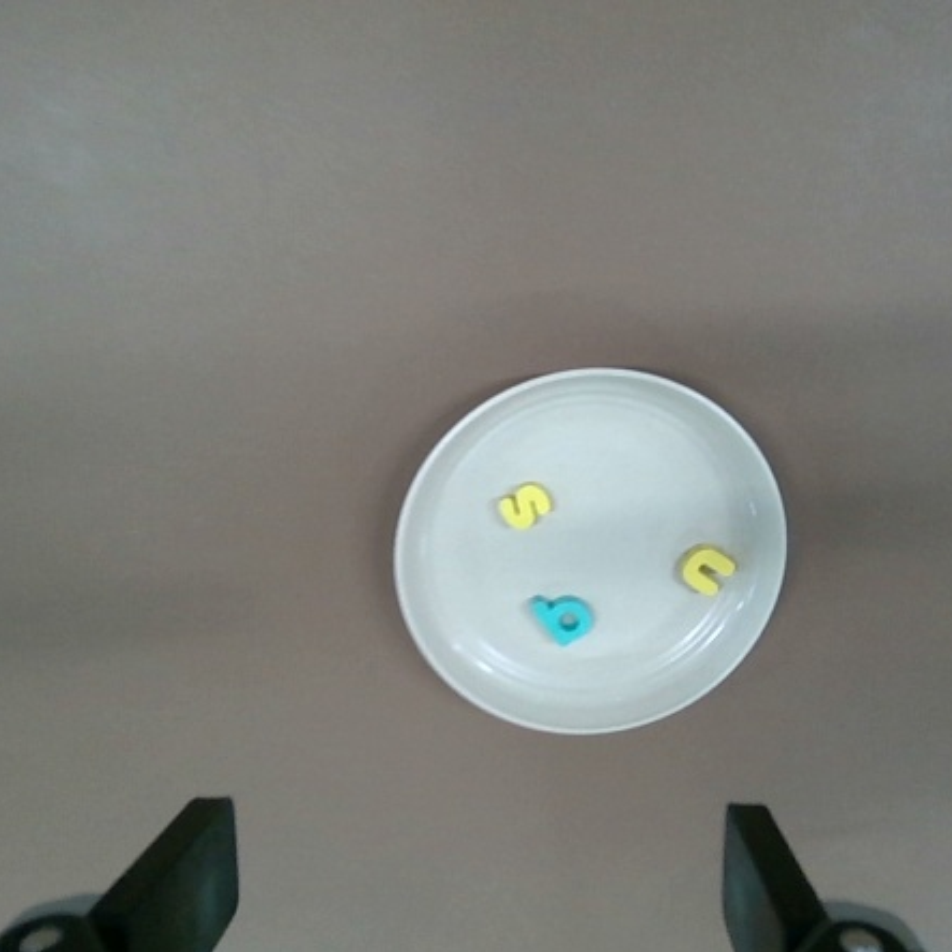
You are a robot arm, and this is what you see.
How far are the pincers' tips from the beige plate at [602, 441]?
Approx. 11 in.

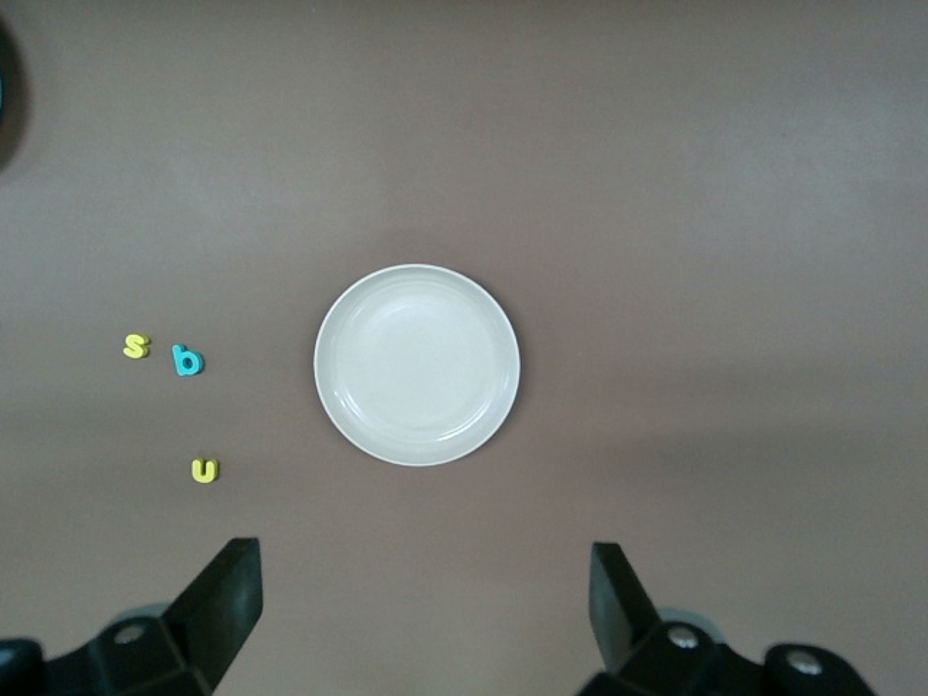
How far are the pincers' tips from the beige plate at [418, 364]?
Approx. 16 in.

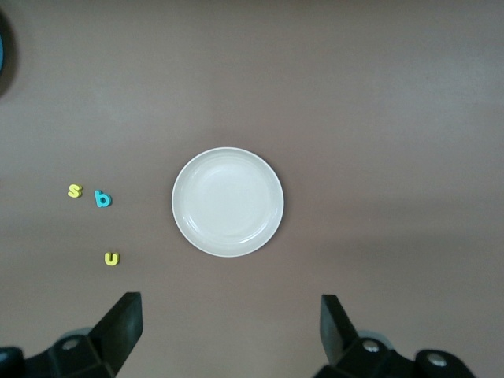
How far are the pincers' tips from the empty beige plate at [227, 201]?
Approx. 16 in.

